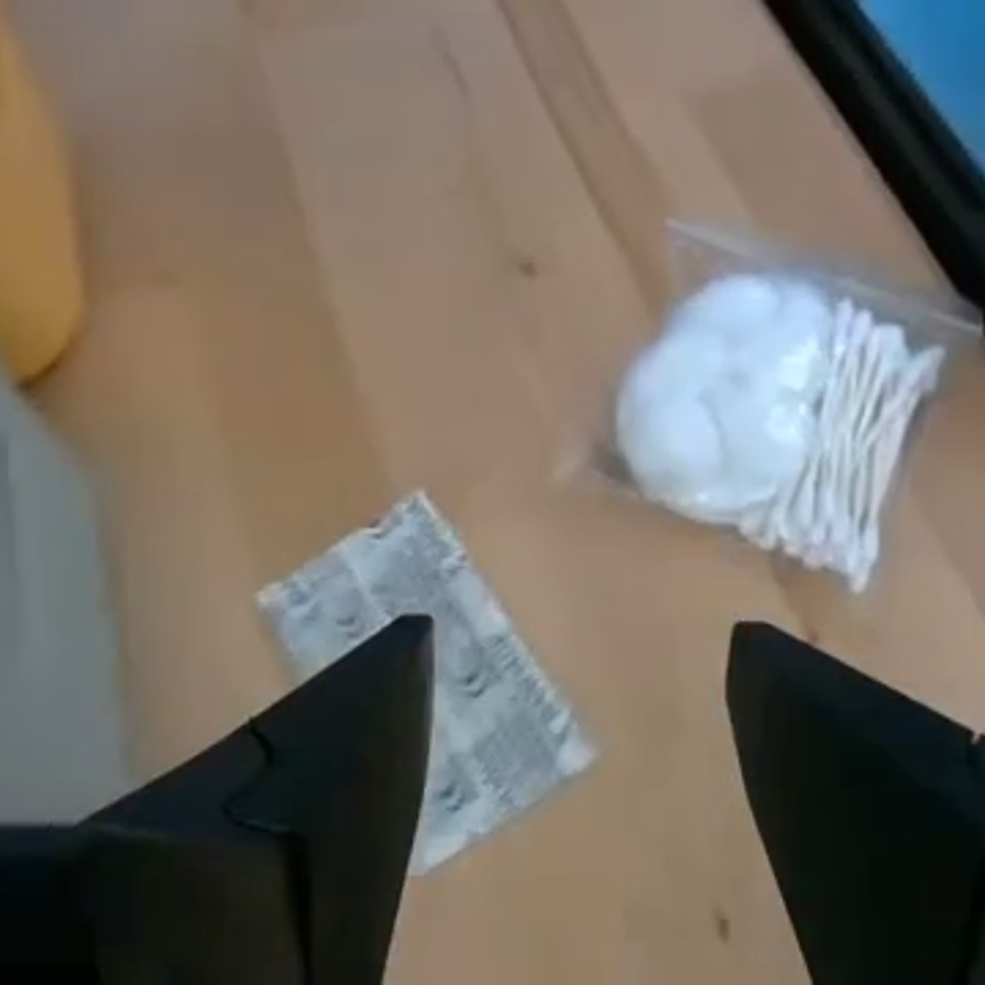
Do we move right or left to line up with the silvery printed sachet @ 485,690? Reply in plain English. My answer: left.
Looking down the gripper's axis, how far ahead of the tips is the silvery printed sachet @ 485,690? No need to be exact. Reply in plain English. It's 0.11 metres.
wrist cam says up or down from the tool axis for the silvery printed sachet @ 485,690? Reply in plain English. Nudge it down.
